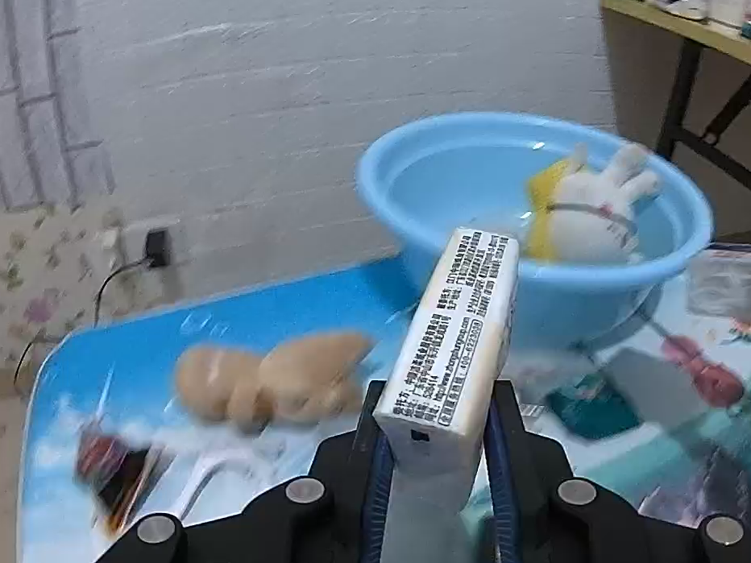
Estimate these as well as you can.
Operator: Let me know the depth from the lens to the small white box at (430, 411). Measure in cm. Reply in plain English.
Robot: Seen from the camera, the small white box at (430, 411) lies at a depth of 9.8 cm.
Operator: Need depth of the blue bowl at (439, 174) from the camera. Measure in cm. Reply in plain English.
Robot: Along the camera's viewing axis, the blue bowl at (439, 174) is 41.7 cm out.
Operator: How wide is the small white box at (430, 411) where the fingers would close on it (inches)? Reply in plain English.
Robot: The true width of the small white box at (430, 411) is 0.9 in.
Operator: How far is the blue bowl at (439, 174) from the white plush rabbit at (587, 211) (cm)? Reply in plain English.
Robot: The direct distance between the blue bowl at (439, 174) and the white plush rabbit at (587, 211) works out to 13.6 cm.
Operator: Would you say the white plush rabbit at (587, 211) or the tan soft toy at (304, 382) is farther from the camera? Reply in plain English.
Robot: Measured from the camera, the farther of the white plush rabbit at (587, 211) and the tan soft toy at (304, 382) is the white plush rabbit.
